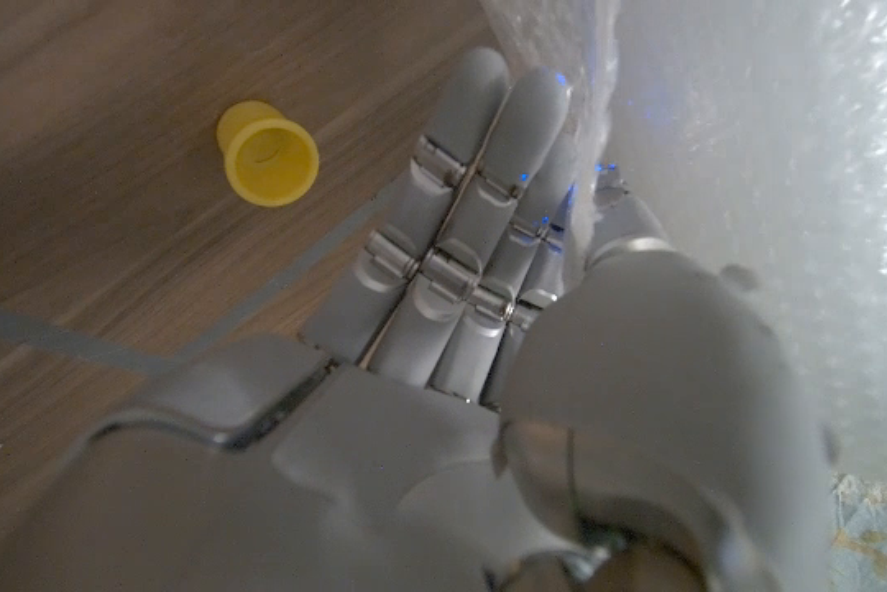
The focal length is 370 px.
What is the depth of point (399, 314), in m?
0.098
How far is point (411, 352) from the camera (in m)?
0.097
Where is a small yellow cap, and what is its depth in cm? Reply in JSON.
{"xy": [268, 147], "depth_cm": 25.0}
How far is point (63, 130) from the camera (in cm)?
18.5
